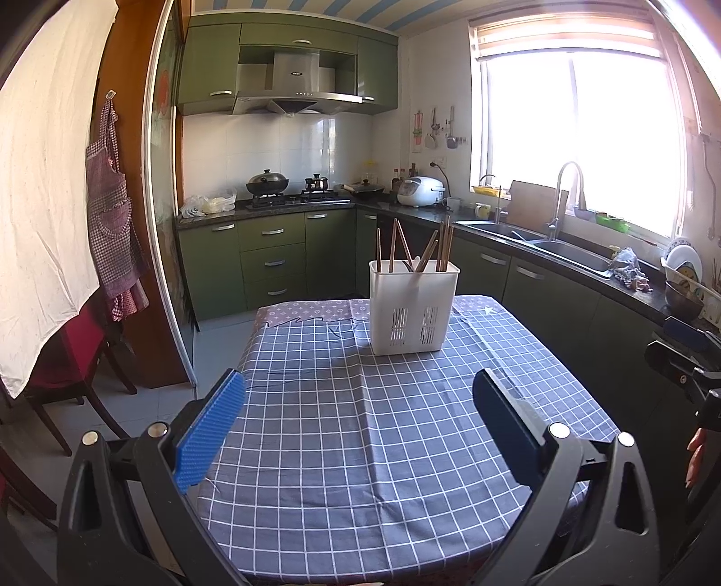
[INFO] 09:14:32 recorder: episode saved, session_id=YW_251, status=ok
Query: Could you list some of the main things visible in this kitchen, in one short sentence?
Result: There are green cabinets, a range hood, a stove with pots, a rice cooker, a sink, a hanging apron, and a table with a white holder of sticks on it.
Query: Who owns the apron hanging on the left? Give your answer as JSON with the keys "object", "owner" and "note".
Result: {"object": "apron", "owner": null, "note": "The photo can't show who owns it."}
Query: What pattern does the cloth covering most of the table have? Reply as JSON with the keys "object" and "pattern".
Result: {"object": "tablecloth", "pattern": "grid of white lines on a grey-blue background"}
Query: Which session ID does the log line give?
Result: The session ID in the log line is YW_251.
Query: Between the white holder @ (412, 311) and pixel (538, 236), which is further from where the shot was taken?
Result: pixel (538, 236)
